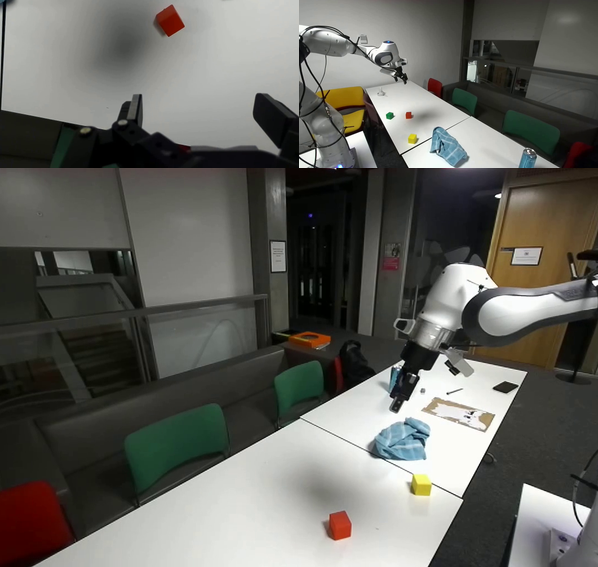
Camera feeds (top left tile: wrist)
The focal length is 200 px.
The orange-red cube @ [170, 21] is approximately 5.0 cm in width.
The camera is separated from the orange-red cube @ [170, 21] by 50.0 cm.
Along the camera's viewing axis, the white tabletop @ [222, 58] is 64.9 cm out.
